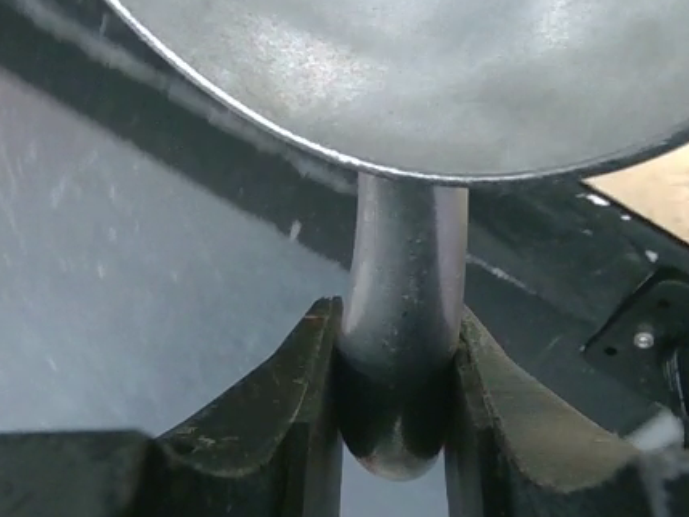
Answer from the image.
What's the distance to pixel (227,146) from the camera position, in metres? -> 0.349
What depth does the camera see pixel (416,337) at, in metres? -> 0.108
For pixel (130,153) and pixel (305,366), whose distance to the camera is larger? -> pixel (130,153)
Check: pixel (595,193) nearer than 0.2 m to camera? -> No
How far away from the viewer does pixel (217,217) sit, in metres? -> 0.380
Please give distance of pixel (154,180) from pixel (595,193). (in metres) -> 0.226
